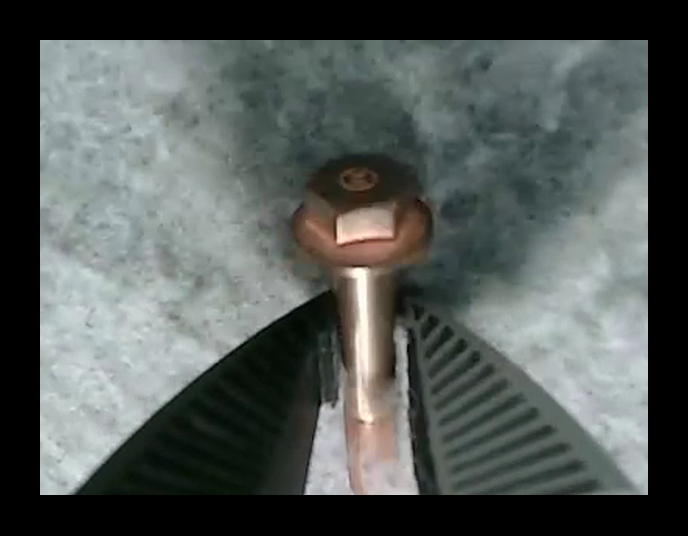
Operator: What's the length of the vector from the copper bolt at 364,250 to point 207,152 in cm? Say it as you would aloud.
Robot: Three centimetres.
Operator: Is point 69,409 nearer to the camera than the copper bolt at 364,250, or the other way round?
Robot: The copper bolt at 364,250.
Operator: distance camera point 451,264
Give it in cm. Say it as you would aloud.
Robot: Eleven centimetres.
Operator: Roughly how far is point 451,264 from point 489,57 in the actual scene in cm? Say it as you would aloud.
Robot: Three centimetres.
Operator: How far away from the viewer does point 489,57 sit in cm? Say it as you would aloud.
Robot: Nine centimetres.
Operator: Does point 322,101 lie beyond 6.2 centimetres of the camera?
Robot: Yes.
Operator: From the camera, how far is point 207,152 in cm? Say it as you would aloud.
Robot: Ten centimetres.
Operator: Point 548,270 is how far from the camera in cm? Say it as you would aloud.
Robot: Ten centimetres.
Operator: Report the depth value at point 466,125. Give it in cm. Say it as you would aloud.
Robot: Nine centimetres.
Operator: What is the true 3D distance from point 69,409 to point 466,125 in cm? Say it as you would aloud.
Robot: Eleven centimetres.
